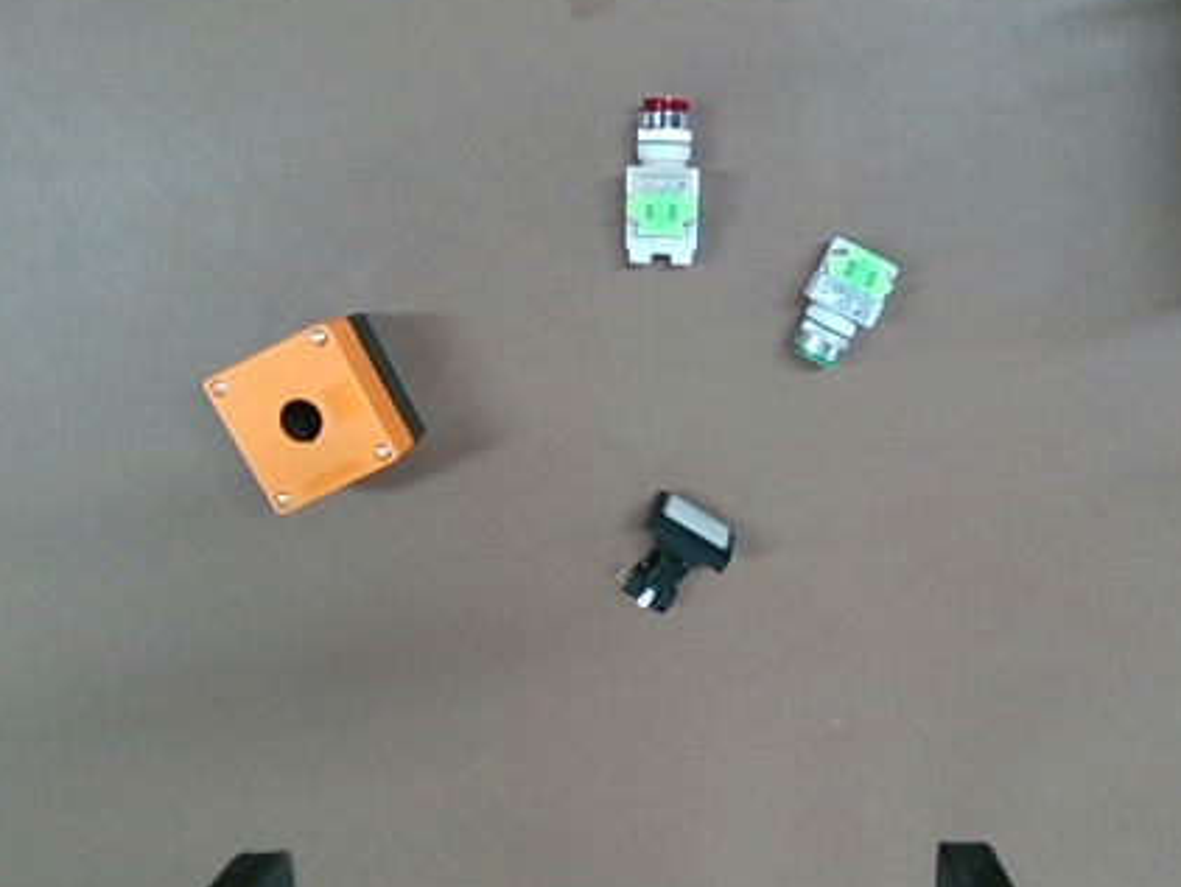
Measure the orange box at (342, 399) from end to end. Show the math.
Real span ≈ 8.8 cm
Endpoints: (242, 450), (397, 372)
Span in the image = sqrt((397 - 242)^2 + (450 - 372)^2) = 174 px
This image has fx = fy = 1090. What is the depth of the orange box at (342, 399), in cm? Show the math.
Distance = focal length * real span / span in the image = 1090 * 8.8 / 174 = 55.1 cm
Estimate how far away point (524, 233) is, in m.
0.579
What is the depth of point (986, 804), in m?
0.659
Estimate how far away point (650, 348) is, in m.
0.594
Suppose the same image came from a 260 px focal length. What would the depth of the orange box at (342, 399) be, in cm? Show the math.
Distance = focal length * real span / span in the image = 260 * 8.8 / 174 = 13.1 cm
